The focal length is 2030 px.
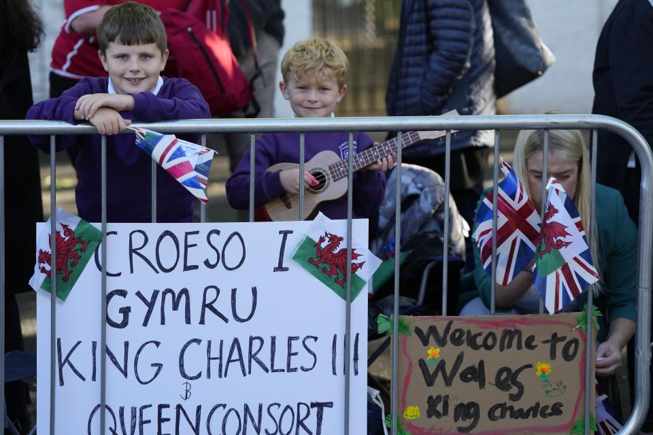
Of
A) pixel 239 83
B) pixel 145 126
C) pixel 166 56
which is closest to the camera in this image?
pixel 145 126

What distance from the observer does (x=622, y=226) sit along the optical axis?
725 cm

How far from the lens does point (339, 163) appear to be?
23.6 feet

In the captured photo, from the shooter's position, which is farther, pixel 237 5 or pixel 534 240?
pixel 237 5

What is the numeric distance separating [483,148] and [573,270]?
14.1 ft

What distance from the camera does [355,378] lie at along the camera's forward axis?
595 cm

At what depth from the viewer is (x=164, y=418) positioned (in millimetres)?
5879

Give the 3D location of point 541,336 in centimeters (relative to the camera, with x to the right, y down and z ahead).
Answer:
(64, 35, 600)

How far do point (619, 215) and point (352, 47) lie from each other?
24.1 m

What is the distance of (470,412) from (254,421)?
641 mm

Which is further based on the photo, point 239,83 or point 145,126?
point 239,83

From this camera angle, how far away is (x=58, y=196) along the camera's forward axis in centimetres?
1669

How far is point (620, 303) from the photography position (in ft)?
23.5

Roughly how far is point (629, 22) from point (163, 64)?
1.79m

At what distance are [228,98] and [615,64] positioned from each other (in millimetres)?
2091

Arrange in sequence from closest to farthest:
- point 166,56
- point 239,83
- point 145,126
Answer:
point 145,126
point 166,56
point 239,83

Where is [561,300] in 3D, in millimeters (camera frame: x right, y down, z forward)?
(684, 240, 5895)

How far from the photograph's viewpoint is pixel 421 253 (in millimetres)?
8562

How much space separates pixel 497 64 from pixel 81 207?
3893mm

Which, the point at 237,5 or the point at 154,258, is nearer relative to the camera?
the point at 154,258

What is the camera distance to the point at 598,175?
8.05 metres

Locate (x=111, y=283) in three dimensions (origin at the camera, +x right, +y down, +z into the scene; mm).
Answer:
(-618, 189, 5840)

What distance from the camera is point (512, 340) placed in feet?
19.6
